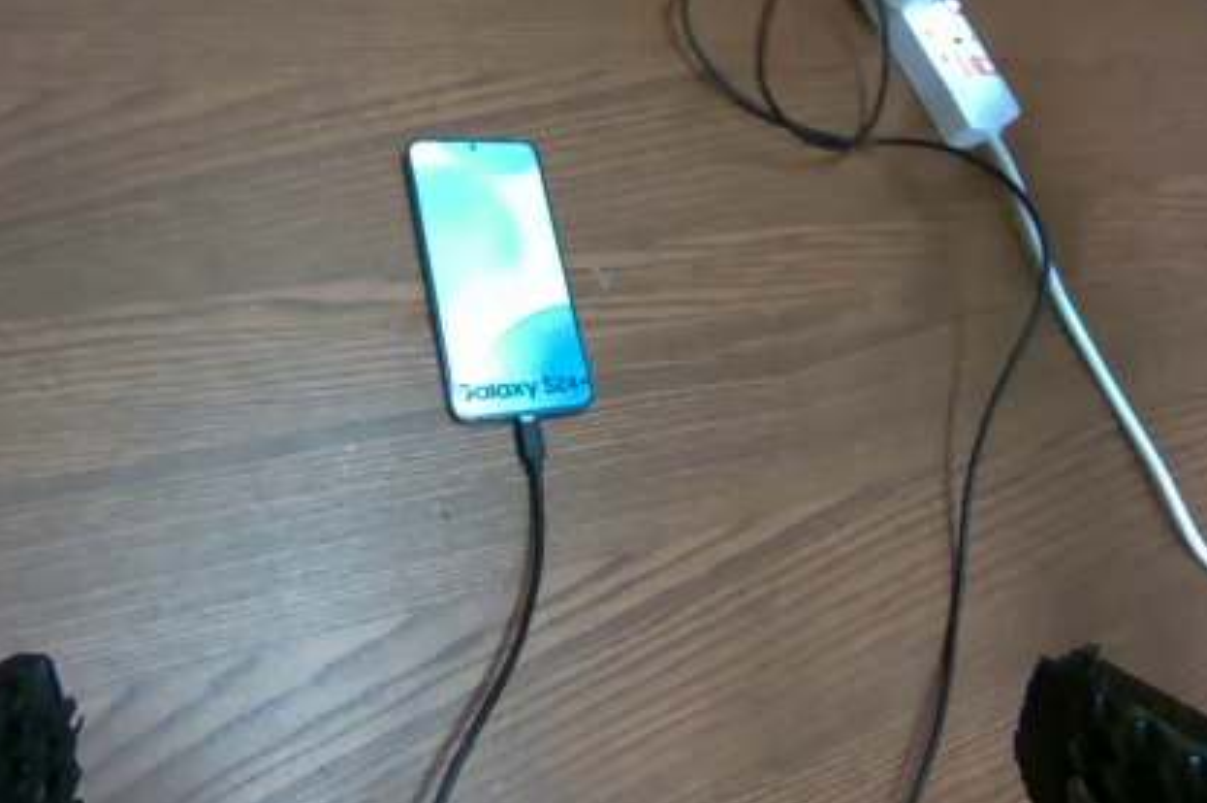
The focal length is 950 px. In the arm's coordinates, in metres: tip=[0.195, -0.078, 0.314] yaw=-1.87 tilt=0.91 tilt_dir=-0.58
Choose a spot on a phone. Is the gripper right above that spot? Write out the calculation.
Phone: at (513, 356)
Where the gripper would land: (246, 758)
Gap right in the picture: about 0.106 m
Gap up in the picture: about 0.190 m
Picture right, in the arm's axes = (cos(yaw), sin(yaw)) = (cos(-1.87), sin(-1.87)) = (-0.295, -0.956)
Picture up, in the arm's axes = (-sin(yaw), cos(yaw)) = (0.956, -0.295)
Move = gap right * picture right + gap up * picture up = 0.106 * (-0.295, -0.956) + 0.190 * (0.956, -0.295) = (0.150, -0.157) m
Goal = tip + move = (0.195, -0.078) + (0.150, -0.157) = (0.345, -0.235) m
Length of the move = sqrt(0.150^2 + (-0.157)^2) = 0.217 m
Lined up (within 0.02 m)? 0.217 >= 0.02, so no
